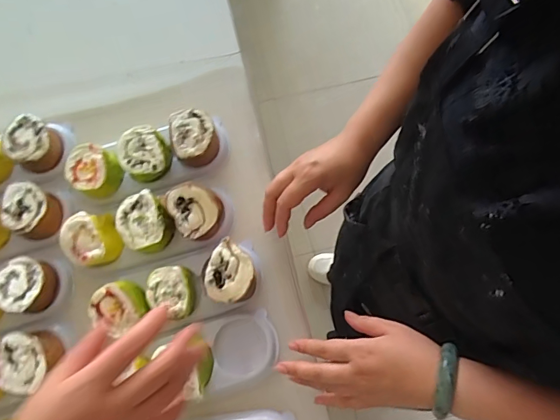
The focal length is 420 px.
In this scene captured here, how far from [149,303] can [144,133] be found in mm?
207

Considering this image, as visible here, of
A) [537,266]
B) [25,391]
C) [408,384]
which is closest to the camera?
[537,266]

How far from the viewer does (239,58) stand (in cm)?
59.7

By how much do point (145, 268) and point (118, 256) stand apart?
0.04 m

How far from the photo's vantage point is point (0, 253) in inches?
20.73

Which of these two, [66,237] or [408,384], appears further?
[66,237]

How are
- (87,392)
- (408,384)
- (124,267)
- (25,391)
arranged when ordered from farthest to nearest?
(124,267) > (25,391) > (408,384) > (87,392)

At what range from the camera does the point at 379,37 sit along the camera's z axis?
1904 millimetres

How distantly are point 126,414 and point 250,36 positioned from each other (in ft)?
5.29

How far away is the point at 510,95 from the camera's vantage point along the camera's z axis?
0.804ft

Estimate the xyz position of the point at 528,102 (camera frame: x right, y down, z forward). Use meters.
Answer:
(0.142, -0.062, 0.238)

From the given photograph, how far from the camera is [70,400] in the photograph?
0.954ft

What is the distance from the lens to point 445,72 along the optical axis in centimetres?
29.9

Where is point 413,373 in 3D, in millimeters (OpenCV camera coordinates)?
(129, 158, 402)

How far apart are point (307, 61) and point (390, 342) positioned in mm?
1600

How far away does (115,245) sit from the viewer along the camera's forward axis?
0.50 meters

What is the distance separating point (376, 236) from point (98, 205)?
0.36m

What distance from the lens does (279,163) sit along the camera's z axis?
5.339 feet

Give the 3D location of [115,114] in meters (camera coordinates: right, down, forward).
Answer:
(-0.227, -0.132, 0.576)

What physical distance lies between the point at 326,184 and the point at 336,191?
16 mm

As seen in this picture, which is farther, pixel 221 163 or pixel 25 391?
pixel 221 163

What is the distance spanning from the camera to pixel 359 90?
166.7 cm

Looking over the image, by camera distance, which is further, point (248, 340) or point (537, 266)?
point (248, 340)
